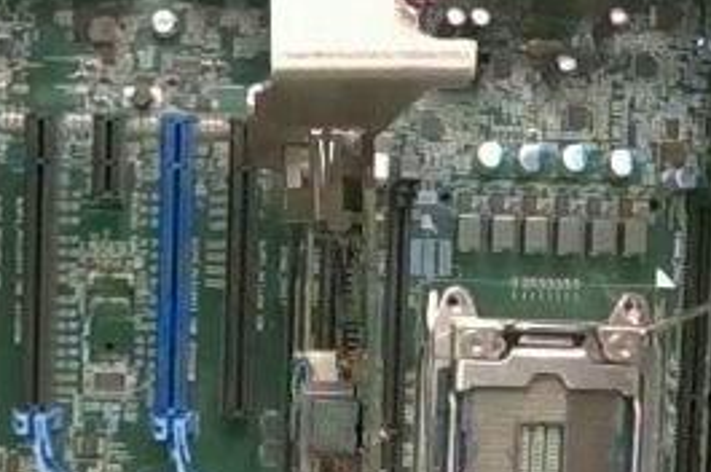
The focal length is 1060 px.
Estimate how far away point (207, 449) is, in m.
0.326
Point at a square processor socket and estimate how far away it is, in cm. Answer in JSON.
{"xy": [537, 408], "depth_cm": 32.7}
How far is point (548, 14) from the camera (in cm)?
32.4
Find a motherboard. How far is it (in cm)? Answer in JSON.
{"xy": [95, 341], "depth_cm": 32.3}
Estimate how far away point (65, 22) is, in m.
0.319
